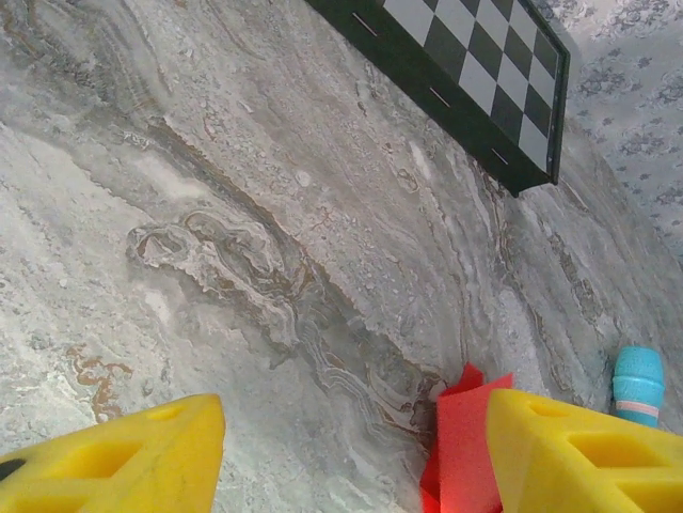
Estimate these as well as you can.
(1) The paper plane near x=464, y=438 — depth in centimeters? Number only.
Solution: 29.0
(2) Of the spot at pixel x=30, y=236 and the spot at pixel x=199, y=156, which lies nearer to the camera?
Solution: spot at pixel x=30, y=236
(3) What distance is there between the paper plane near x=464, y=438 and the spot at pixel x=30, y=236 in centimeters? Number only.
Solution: 28.0
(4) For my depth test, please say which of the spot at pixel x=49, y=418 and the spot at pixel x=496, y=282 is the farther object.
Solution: spot at pixel x=496, y=282
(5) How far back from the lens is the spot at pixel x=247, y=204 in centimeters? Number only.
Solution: 23.9
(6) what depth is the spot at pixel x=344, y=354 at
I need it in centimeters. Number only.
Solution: 25.9
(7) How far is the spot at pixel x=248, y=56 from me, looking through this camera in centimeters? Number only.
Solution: 25.8
